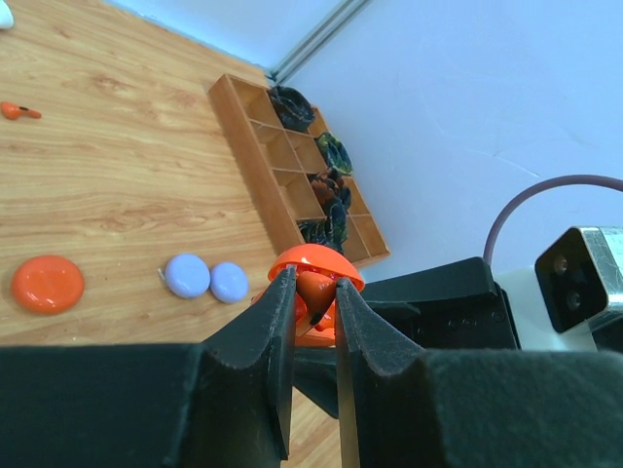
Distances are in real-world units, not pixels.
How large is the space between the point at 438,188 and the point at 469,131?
11.2 centimetres

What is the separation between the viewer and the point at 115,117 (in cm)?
44.7

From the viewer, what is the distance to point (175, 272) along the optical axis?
392mm

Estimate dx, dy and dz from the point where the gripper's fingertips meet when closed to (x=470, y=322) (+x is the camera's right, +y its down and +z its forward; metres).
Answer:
(0.080, 0.025, 0.046)

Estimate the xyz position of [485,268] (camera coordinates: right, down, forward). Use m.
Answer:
(0.085, 0.016, 0.192)

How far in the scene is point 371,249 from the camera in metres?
0.742

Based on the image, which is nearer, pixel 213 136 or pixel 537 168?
pixel 213 136

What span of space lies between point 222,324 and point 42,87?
0.314m

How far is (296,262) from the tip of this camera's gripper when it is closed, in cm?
1.4

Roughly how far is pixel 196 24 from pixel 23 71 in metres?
0.358

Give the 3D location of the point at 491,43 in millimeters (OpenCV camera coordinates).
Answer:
(293, -327, 636)

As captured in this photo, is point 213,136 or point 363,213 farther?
point 363,213

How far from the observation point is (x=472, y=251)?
26.66 inches

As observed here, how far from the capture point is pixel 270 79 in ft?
2.746

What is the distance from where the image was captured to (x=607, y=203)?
0.566m

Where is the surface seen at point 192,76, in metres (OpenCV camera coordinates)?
(-0.199, -0.255, 0.600)

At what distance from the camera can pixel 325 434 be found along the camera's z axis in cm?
46.0

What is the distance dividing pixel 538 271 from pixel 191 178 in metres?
0.420

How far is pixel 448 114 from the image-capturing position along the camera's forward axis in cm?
68.3

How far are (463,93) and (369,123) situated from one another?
186mm

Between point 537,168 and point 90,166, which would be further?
point 537,168

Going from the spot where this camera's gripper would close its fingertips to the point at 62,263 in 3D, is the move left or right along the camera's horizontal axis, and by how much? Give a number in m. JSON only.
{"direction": "left", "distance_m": 0.209}

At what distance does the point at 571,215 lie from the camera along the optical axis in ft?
1.943

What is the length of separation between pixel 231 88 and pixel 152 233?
283 mm

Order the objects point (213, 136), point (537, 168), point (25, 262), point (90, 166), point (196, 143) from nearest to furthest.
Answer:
point (25, 262)
point (90, 166)
point (196, 143)
point (213, 136)
point (537, 168)

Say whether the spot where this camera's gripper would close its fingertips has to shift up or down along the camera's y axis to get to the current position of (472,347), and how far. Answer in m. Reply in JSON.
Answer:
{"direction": "down", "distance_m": 0.037}

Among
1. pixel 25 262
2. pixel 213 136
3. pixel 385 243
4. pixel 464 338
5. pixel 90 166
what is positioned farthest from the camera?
pixel 385 243
